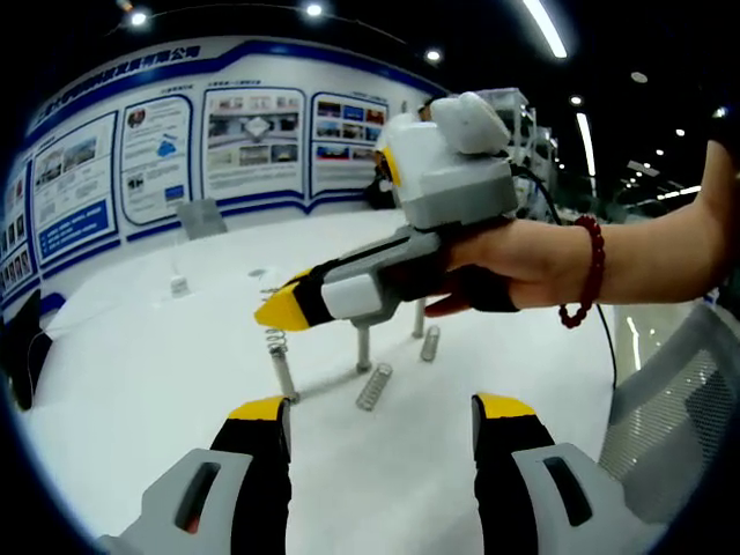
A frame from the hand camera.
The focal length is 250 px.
camera-to-surface at x=300, y=372 distance - 0.8 ft
camera range to the surface at x=383, y=491 - 0.4 ft
camera-to-surface at x=211, y=103 distance - 4.1 ft
